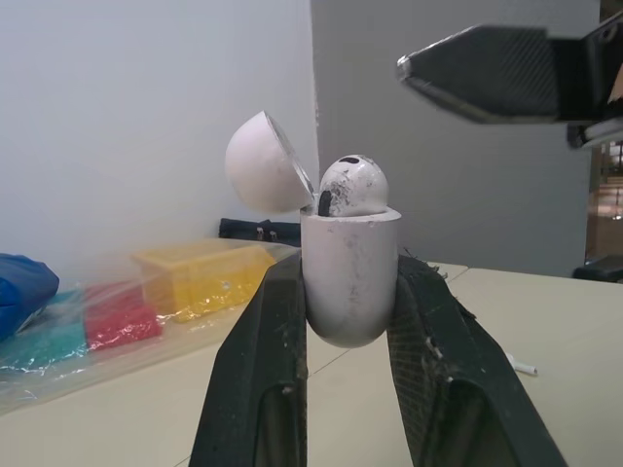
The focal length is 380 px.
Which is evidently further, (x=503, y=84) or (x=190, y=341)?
(x=190, y=341)

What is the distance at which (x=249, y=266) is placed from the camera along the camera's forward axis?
1.679ft

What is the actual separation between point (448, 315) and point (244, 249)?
1.573 feet

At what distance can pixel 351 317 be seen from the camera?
3.03 inches

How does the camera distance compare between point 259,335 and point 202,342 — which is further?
point 202,342

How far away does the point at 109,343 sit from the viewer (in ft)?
1.247

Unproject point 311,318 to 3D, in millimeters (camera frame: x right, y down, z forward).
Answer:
(0, 18, 83)

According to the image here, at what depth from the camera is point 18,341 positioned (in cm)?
35.8

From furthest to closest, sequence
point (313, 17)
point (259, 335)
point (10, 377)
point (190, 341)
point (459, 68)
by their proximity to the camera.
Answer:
point (313, 17), point (190, 341), point (10, 377), point (459, 68), point (259, 335)

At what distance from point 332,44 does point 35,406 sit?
0.859 meters

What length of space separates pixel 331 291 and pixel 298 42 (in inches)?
35.86

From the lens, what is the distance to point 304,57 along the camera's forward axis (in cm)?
88.6

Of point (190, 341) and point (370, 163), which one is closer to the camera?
point (370, 163)

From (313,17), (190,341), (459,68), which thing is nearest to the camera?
(459,68)

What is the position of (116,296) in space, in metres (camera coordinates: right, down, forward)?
(-0.235, 0.075, 0.453)

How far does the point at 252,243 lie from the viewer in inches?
23.08

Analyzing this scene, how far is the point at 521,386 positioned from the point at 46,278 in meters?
0.515

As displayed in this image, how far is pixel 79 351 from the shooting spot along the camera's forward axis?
36.5 cm

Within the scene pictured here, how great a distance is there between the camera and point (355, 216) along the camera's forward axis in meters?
0.076

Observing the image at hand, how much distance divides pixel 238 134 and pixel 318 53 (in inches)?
35.92

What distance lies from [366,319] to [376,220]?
0.020 metres

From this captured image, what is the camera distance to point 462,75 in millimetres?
105

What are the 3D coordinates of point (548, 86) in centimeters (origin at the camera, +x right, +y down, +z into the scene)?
(7.3, -4.6, 11.7)
